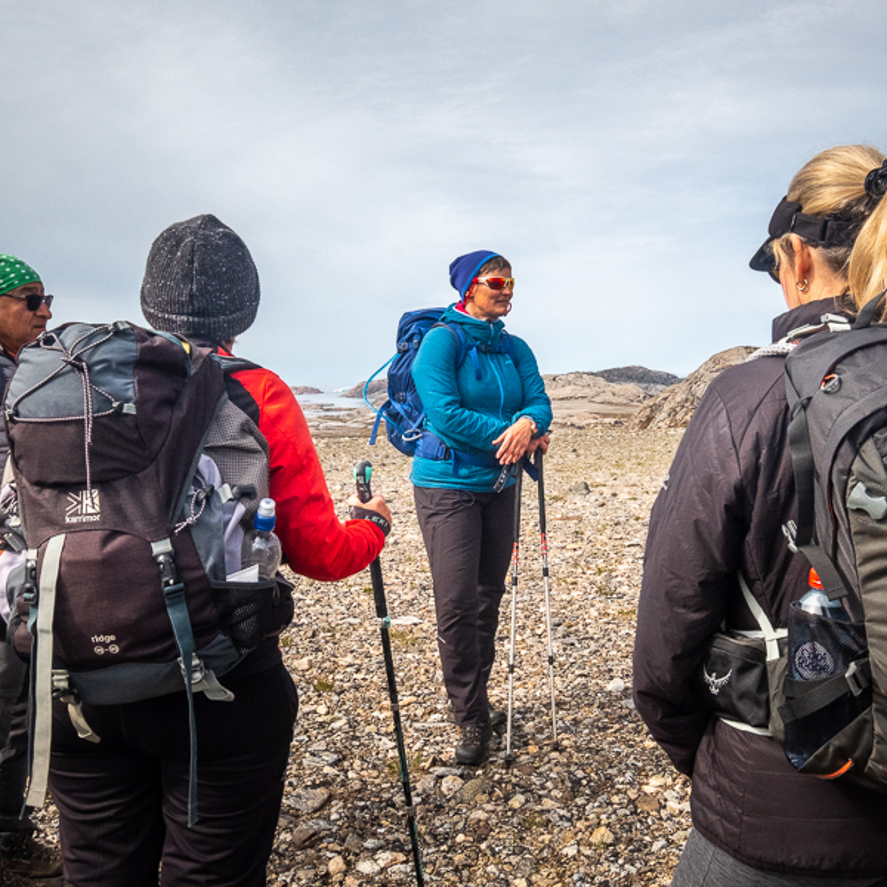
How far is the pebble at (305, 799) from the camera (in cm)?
502.1
